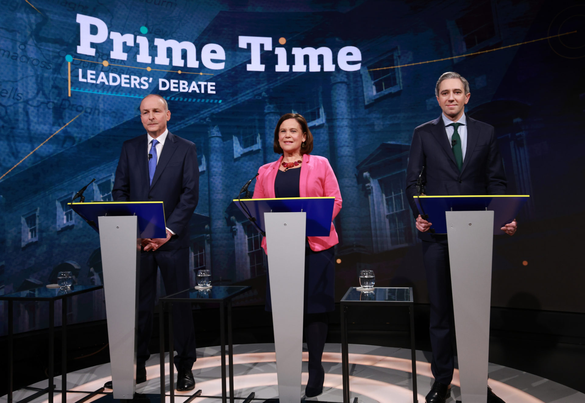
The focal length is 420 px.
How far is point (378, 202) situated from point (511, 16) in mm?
2385

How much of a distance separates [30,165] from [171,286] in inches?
83.0

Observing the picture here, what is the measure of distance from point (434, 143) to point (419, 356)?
6.34 ft

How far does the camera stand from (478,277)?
7.21 ft

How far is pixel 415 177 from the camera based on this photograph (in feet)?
8.89

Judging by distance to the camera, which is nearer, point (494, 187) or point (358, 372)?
point (494, 187)

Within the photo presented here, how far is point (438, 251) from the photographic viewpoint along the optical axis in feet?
8.46

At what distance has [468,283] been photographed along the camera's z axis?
2.21 m

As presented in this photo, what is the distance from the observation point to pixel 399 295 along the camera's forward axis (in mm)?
2207

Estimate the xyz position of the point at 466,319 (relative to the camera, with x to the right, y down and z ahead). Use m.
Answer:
(0.92, 0.63, 2.21)

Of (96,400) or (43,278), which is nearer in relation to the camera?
(96,400)

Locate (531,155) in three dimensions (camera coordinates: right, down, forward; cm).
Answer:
(244, -47, 427)

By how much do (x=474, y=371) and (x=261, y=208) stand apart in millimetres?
1411

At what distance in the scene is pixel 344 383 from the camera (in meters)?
2.15

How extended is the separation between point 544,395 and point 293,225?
6.56 ft

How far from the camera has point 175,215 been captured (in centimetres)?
286

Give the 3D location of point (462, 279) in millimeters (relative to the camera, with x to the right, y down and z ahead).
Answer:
(897, 415, 2215)

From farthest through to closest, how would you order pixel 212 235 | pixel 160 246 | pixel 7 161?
pixel 212 235 > pixel 7 161 > pixel 160 246

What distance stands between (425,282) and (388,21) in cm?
294

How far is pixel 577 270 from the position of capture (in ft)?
13.3

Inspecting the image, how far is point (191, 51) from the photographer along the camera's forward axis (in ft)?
15.1

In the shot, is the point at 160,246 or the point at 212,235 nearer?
the point at 160,246

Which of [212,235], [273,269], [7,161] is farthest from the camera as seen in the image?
[212,235]
